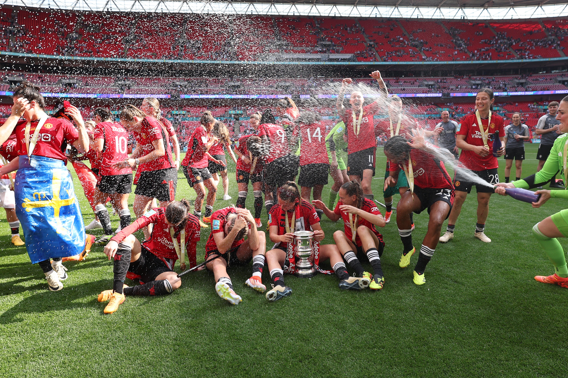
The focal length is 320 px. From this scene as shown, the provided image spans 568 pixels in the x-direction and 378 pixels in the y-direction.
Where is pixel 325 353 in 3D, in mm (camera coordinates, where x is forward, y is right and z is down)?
(2637, 330, 1303)

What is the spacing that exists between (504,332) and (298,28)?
40.0 metres

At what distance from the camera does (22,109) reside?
3.38 m

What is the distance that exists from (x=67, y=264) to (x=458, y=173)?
237 inches

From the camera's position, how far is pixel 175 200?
4.60 meters

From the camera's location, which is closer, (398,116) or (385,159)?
(398,116)

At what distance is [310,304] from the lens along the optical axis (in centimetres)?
338

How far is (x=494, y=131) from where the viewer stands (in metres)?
4.85

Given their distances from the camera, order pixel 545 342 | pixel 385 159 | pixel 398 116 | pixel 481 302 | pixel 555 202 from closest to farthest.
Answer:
pixel 545 342 < pixel 481 302 < pixel 398 116 < pixel 555 202 < pixel 385 159

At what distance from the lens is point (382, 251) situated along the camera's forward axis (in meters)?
4.26

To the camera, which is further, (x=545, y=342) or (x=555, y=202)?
(x=555, y=202)

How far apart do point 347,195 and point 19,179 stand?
360 cm

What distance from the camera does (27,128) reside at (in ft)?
11.4

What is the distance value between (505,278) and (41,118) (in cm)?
564

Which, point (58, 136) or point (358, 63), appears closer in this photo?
point (58, 136)

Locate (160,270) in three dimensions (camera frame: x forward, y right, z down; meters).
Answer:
(3.84, -1.44, 0.94)

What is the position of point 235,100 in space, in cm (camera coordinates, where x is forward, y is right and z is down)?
(3493, -534, -980)

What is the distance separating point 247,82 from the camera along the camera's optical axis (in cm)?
3657

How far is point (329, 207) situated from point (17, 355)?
5868mm

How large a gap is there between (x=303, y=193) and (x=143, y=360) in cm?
400

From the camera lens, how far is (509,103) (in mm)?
37629

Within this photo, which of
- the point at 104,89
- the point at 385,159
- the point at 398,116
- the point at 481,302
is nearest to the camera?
the point at 481,302

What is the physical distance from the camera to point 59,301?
359 cm
